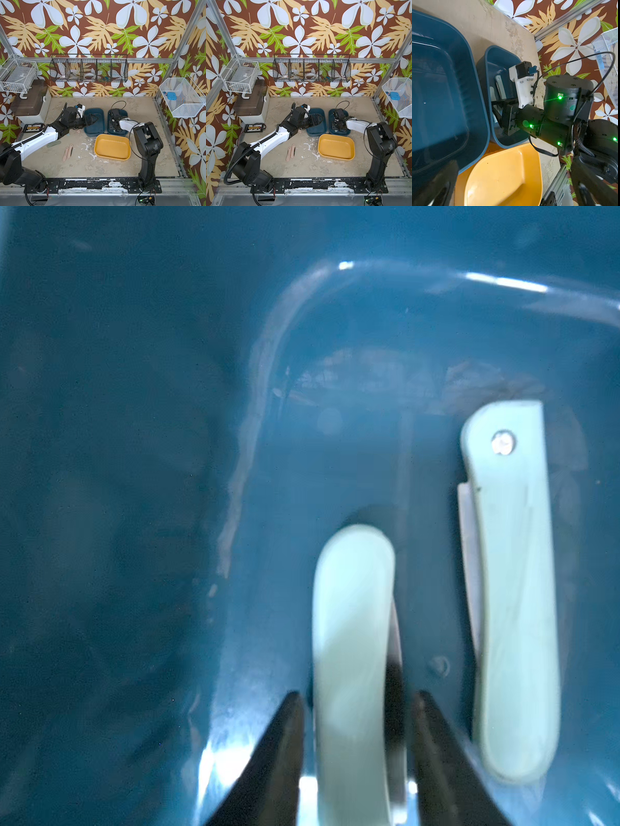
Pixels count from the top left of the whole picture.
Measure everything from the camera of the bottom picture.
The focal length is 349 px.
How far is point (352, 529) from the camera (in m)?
0.10
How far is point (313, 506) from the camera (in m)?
0.10
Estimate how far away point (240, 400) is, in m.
0.10
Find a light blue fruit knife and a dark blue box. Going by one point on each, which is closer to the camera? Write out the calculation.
Light blue fruit knife: at (352, 625), depth ≈ 9.1 cm
Dark blue box: at (76, 475), depth ≈ 5.8 cm
Comparison: 5.8 < 9.1
Answer: dark blue box
